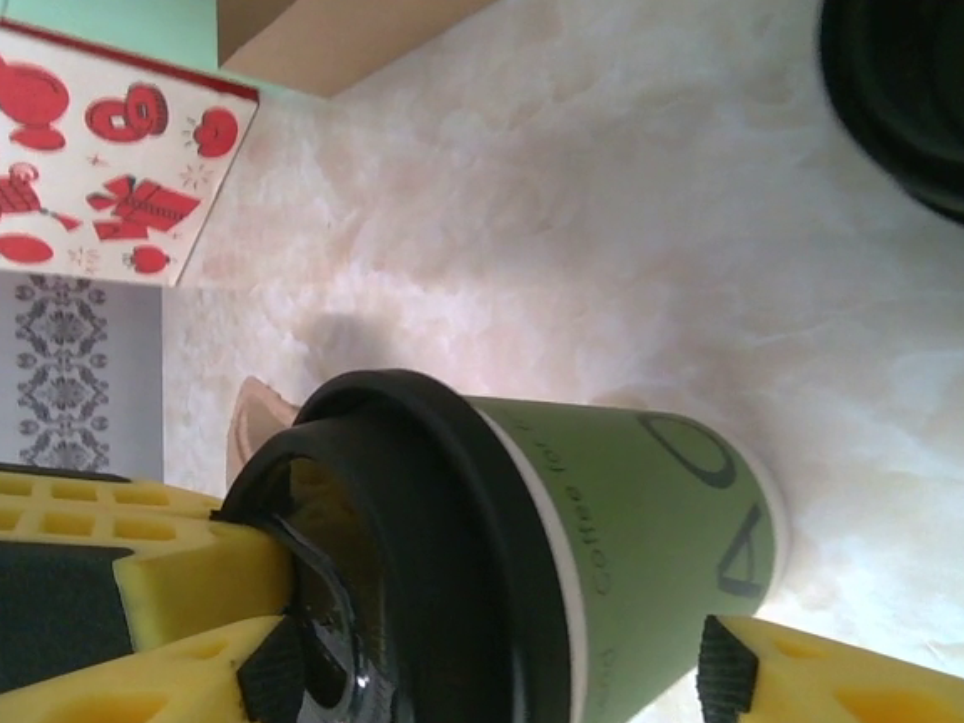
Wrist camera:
up/down move to align with the cup (tool frame): up: 0.6 cm
left-right and up-down from the tool axis to the round black lid at (x=427, y=610): left: 1.1 cm; up: 0.2 cm
the cup approach depth from the fingertips: 1.1 cm
the round black lid at (x=427, y=610) depth value: 9.8 cm
